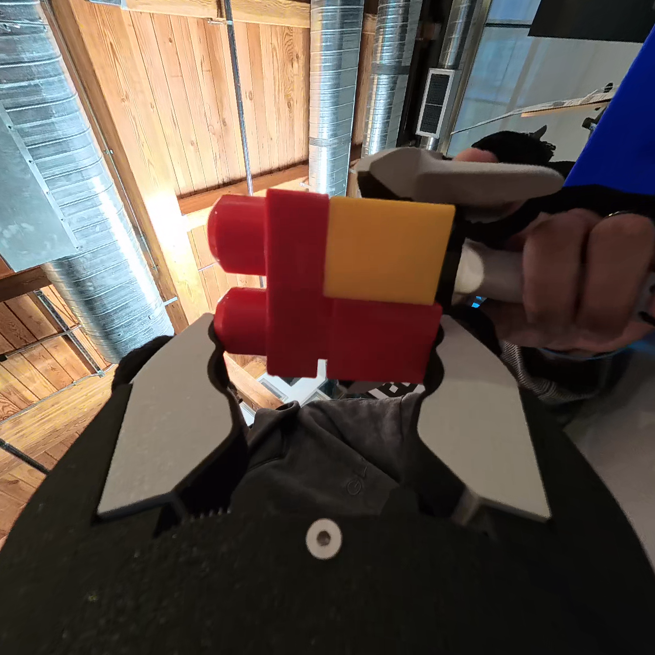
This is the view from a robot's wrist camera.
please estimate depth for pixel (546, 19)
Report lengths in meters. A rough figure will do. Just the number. 2.7
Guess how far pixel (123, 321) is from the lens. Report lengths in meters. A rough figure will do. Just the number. 1.9
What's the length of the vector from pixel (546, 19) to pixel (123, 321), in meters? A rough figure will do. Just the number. 4.2
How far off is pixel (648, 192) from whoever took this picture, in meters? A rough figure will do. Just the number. 0.2
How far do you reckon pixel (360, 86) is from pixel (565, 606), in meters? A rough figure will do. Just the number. 4.5
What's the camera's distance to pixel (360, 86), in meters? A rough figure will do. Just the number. 3.6
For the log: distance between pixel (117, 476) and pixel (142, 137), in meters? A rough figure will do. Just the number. 2.3
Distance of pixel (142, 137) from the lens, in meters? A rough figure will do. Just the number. 1.7
